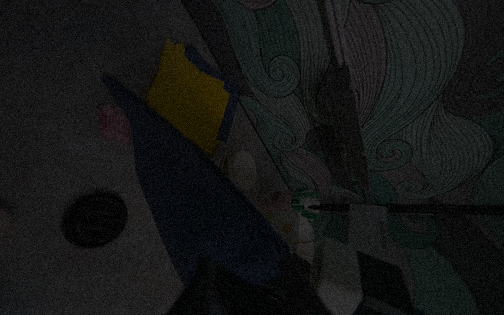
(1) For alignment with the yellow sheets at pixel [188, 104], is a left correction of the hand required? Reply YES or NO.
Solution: YES
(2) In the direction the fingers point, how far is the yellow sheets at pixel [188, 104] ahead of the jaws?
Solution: about 422 mm
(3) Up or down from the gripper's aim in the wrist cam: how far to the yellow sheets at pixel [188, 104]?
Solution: 7 mm up
